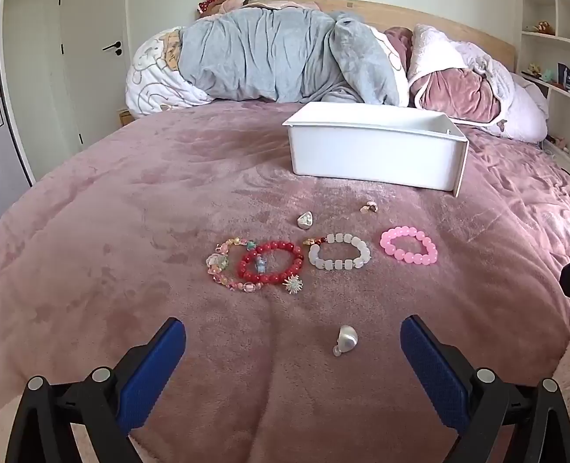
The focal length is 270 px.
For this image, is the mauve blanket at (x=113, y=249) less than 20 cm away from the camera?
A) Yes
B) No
B) No
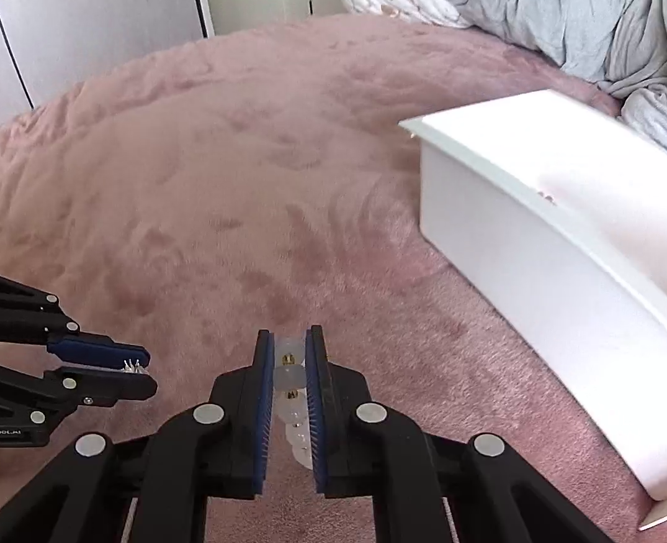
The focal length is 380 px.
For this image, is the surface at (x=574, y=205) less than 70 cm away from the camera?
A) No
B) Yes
B) Yes
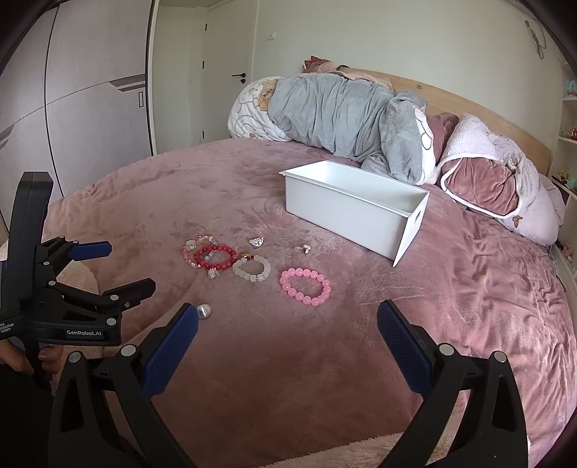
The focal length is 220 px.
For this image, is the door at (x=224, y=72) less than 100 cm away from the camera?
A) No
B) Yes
A) No
